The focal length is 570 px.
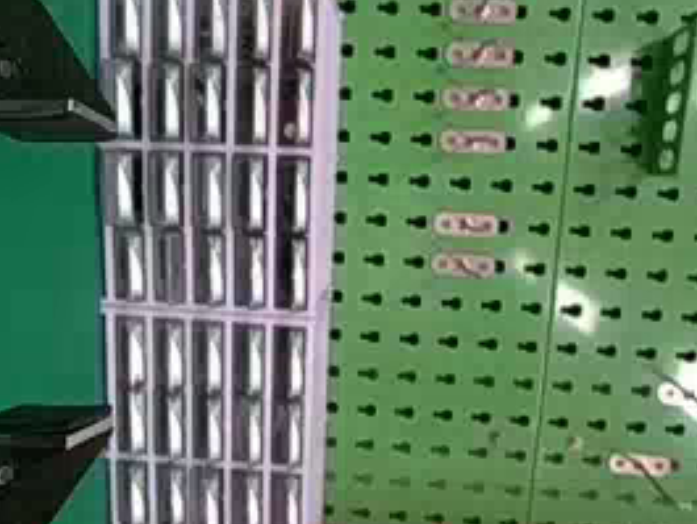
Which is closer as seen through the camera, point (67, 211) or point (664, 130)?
point (67, 211)

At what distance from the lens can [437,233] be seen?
77.4 centimetres

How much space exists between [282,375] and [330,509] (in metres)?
0.34

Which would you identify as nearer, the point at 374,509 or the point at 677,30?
the point at 677,30

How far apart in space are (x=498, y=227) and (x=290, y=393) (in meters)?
0.37

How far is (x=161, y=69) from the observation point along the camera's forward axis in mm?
603

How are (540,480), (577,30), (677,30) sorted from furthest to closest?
(540,480) > (577,30) > (677,30)

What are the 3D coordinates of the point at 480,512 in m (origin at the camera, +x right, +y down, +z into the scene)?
(0.195, 0.371, 0.826)

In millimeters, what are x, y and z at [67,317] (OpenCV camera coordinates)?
(-286, 56, 580)

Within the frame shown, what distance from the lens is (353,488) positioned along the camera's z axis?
0.84m

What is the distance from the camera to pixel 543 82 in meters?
0.74

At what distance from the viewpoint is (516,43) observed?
2.413 ft

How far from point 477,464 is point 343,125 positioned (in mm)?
519

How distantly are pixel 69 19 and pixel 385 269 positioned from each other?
0.47 meters

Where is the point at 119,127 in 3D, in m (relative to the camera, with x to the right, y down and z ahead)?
(-0.239, -0.140, 0.600)

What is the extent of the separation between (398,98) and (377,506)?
23.24 inches

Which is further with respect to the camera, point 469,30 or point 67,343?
point 469,30

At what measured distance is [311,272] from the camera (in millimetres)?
630

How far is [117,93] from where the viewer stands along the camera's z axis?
1.951 feet

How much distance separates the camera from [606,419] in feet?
2.59

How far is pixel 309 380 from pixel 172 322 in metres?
0.17

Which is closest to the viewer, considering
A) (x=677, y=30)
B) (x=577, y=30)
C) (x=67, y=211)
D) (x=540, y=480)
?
(x=67, y=211)

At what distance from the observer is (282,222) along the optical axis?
622 millimetres
